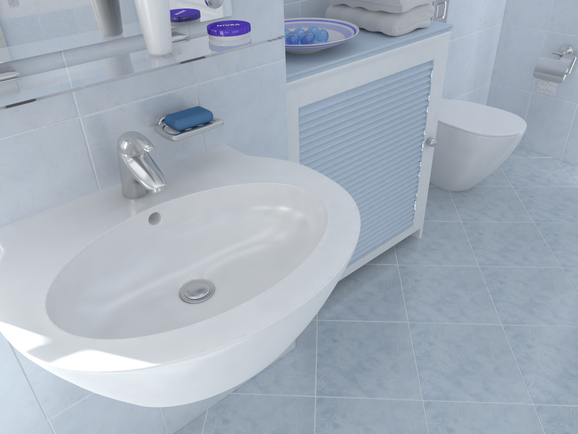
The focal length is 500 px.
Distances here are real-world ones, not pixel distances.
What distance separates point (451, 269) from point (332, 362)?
2.32 ft

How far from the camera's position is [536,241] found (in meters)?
2.21

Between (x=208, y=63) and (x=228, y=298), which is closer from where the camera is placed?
(x=228, y=298)

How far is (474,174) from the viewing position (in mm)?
2433

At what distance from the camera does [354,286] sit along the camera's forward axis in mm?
2005

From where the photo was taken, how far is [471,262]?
6.91 ft

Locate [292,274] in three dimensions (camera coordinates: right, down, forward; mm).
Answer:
(5, 90, 782)

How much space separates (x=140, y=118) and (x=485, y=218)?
185 cm

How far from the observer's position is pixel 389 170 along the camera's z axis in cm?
187

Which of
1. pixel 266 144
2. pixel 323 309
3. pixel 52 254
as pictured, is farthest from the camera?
pixel 323 309

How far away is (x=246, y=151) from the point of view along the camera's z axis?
1232 millimetres

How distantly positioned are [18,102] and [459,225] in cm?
202

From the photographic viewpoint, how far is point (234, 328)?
2.25ft

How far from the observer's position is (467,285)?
1987 millimetres

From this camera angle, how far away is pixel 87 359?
65 centimetres

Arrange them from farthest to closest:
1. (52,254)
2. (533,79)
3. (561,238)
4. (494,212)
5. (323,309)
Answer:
1. (533,79)
2. (494,212)
3. (561,238)
4. (323,309)
5. (52,254)

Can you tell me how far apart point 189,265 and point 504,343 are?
4.08 feet

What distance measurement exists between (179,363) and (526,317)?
1573 mm

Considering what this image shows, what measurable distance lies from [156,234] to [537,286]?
1.60 m

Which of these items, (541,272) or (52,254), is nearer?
(52,254)

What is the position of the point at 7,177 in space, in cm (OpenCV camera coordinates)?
(-50, -7, 88)

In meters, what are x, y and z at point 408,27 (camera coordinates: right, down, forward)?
(0.39, -0.62, 1.65)

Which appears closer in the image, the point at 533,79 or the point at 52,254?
the point at 52,254
